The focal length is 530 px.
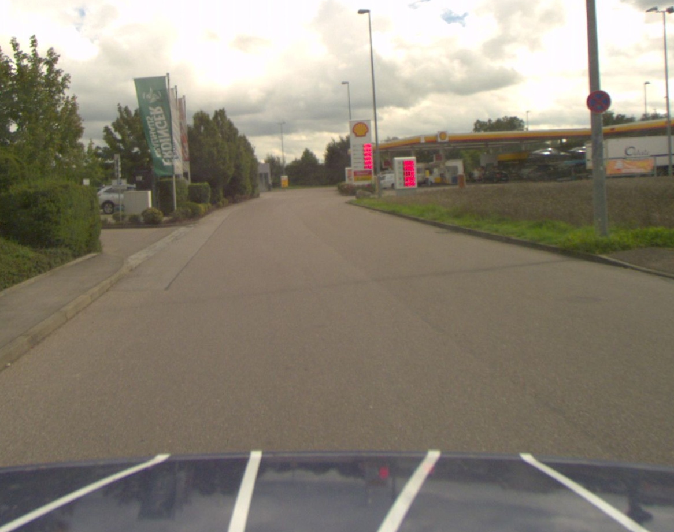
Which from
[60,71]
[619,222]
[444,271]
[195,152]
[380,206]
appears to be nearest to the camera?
[444,271]

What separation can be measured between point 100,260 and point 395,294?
21.9 feet

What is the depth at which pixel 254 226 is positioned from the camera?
19.6 meters

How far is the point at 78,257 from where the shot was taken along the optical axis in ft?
32.4

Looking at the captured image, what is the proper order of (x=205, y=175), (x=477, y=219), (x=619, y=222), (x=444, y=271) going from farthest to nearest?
(x=205, y=175) → (x=477, y=219) → (x=619, y=222) → (x=444, y=271)

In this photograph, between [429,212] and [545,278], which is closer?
[545,278]

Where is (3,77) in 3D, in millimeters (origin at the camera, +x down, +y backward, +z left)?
(-7078, -17652, 12814)

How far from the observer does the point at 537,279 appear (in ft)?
29.2

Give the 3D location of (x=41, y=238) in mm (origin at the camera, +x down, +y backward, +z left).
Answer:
(-434, -8442, 5136)

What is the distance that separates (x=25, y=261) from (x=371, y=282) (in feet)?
18.3

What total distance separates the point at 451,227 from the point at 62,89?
15.9m

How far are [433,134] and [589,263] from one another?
50.5 metres

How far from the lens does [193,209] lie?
22395mm

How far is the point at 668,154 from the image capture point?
55.0 meters

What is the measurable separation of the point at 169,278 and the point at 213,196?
78.5 feet

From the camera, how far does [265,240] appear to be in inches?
590

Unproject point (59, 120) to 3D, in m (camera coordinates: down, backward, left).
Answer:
(-5.33, -17.74, 10.39)

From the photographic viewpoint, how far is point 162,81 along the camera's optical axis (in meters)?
22.0

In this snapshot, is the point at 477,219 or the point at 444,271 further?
the point at 477,219

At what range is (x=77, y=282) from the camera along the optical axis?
27.5 ft

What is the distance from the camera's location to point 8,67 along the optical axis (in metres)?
17.5

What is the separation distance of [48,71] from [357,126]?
3464 centimetres

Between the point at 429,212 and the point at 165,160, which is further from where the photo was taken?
the point at 165,160
